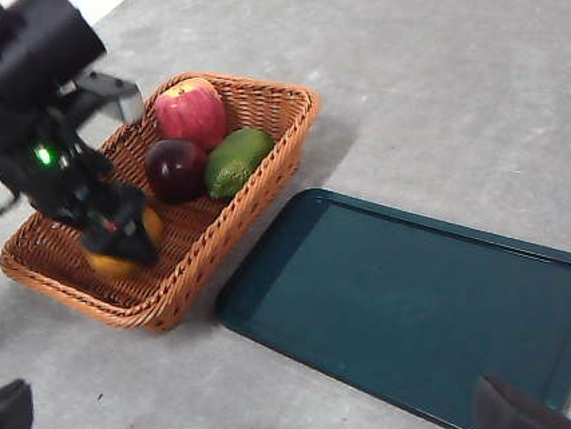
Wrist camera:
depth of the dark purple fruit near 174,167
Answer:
54.5 centimetres
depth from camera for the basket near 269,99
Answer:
59.8 centimetres
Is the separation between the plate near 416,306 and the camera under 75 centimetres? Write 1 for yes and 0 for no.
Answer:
1
